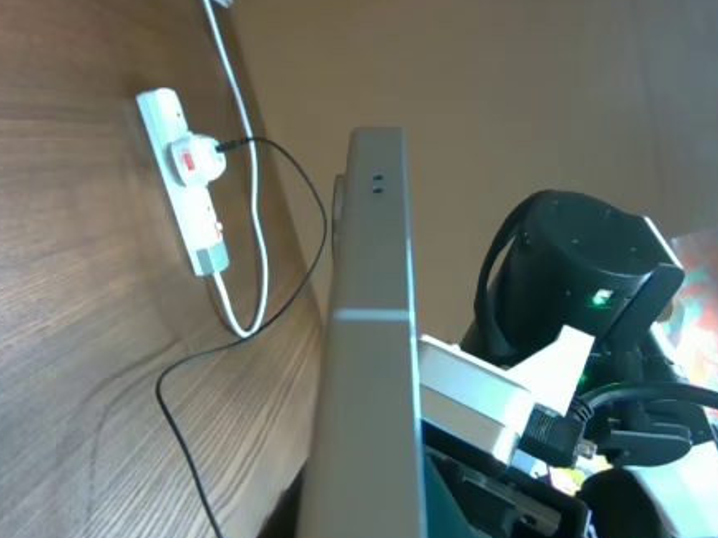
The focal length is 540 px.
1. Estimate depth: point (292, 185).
about 977 millimeters
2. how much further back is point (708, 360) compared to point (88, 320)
about 1864 millimeters
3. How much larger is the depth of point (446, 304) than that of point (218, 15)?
about 167 millimeters
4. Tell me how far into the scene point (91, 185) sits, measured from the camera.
about 458 millimeters
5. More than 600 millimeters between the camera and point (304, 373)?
yes
